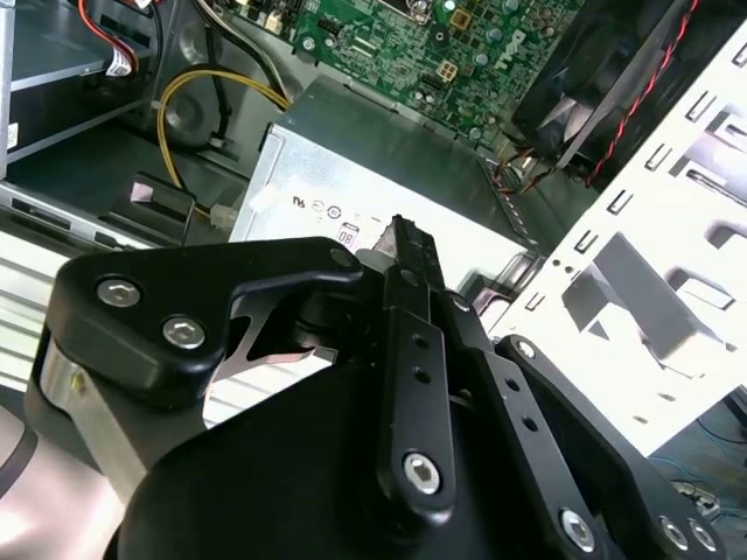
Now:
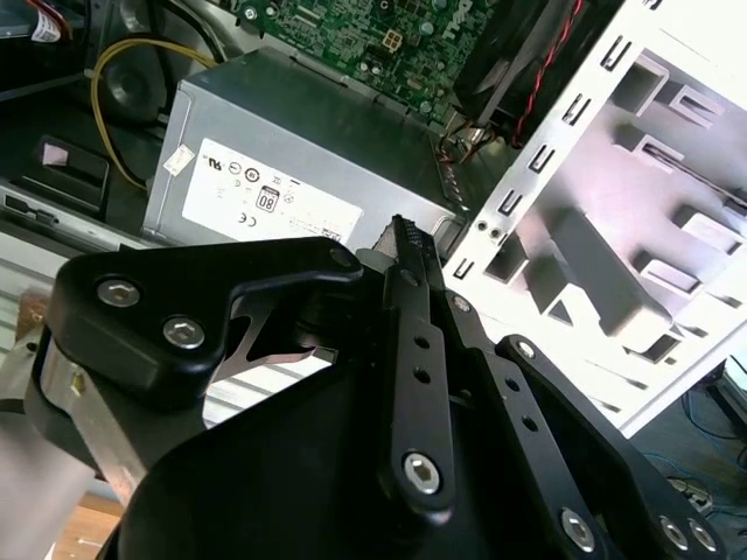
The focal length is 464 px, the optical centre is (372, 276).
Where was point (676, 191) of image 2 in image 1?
[714, 213]
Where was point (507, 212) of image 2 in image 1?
[582, 250]
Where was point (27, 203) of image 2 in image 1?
[116, 239]
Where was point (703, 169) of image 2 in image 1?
[742, 193]
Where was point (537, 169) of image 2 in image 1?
[615, 212]
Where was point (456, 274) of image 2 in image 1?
[528, 307]
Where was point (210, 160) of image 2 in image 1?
[294, 198]
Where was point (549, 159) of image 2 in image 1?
[627, 202]
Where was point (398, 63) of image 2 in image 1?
[450, 92]
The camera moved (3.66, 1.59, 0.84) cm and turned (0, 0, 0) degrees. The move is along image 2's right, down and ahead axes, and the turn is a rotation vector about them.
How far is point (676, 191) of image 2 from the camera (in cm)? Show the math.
Match in image 1: (714, 213)
Lens distortion: small
Without the rotation = (714, 213) rotated by (0, 0, 0) degrees = (714, 213)
Shift in x = 714 - 676 = 38 px
Pixels from centre = 714 - 372 = 342 px
Depth = (focal length * move right - pixels from centre * move ahead) / shift = (464 * 3.66 - 342 * 0.84) / 38 = (1698.24 - 287.28) / 38 = 1410.96 / 38 = 37.1 cm
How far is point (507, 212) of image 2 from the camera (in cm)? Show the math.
Match in image 1: (582, 250)
Lens distortion: small
Without the rotation = (582, 250) rotated by (0, 0, 0) degrees = (582, 250)
Shift in x = 582 - 507 = 75 px
Pixels from centre = 582 - 372 = 210 px
Depth = (focal length * move right - pixels from centre * move ahead) / shift = (464 * 3.66 - 210 * 0.84) / 75 = (1698.24 - 176.4) / 75 = 1521.84 / 75 = 20.3 cm
